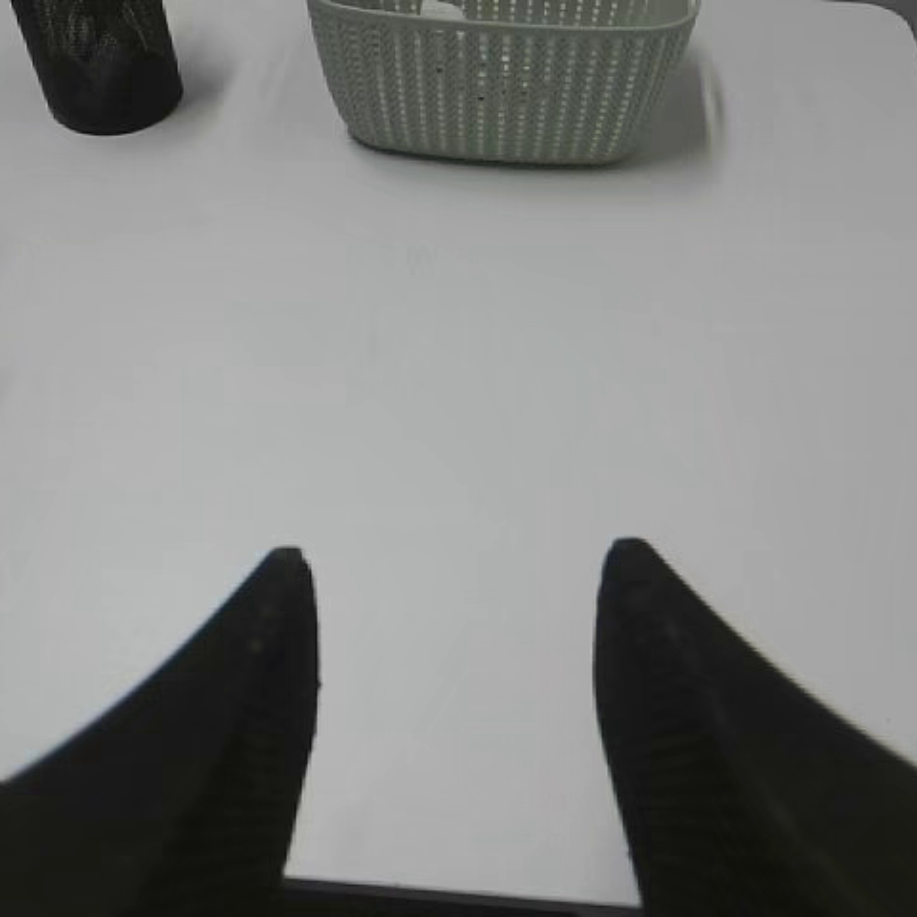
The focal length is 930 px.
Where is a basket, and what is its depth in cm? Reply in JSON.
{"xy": [520, 81], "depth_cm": 47.0}
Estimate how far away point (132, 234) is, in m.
0.477
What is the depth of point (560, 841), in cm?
30.6
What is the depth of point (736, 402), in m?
0.419
